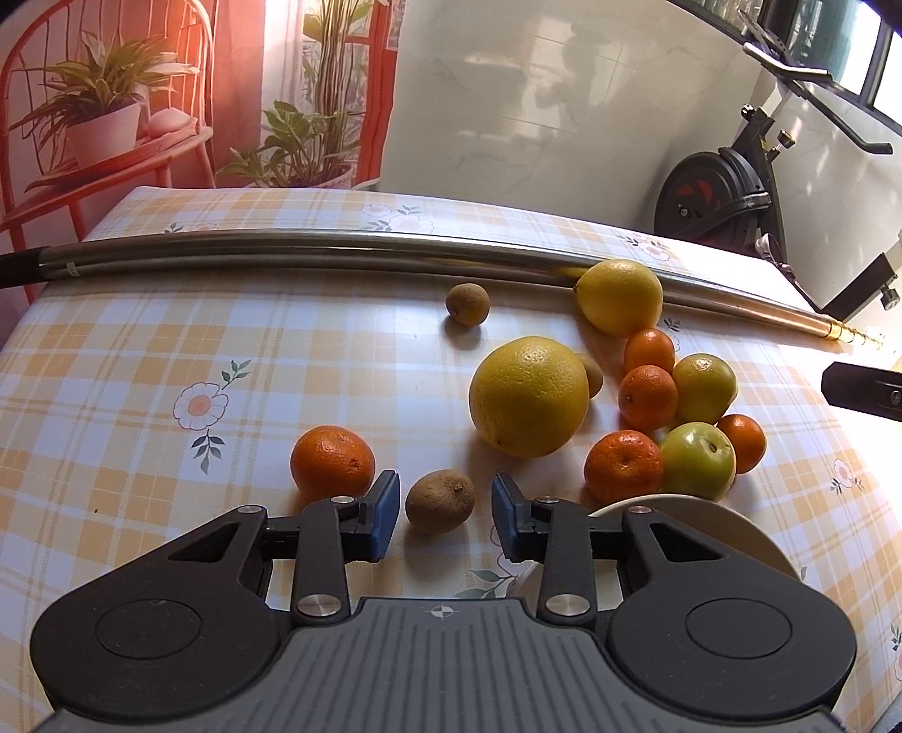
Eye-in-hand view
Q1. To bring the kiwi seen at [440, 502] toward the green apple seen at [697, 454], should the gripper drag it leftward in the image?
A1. No.

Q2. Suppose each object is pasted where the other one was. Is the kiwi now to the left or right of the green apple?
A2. Right.

